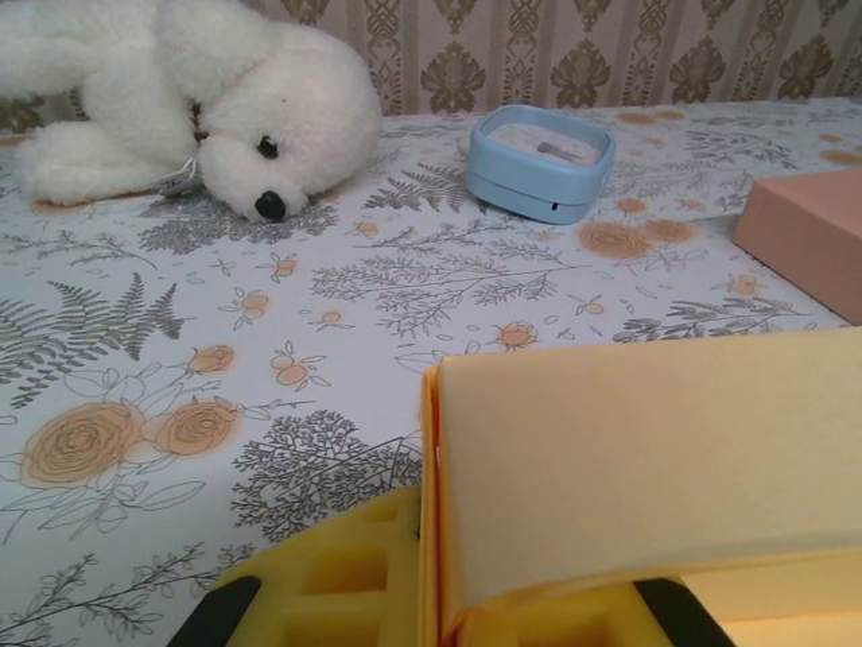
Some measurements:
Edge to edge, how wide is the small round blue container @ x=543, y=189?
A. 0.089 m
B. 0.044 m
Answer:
A.
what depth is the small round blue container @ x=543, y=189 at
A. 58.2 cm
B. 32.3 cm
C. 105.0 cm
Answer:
B.
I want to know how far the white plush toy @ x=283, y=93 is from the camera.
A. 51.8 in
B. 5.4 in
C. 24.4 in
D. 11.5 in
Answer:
D.
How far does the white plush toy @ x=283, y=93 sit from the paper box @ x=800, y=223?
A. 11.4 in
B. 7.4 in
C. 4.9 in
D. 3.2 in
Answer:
A.
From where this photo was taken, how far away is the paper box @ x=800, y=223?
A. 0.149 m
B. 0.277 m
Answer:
B.
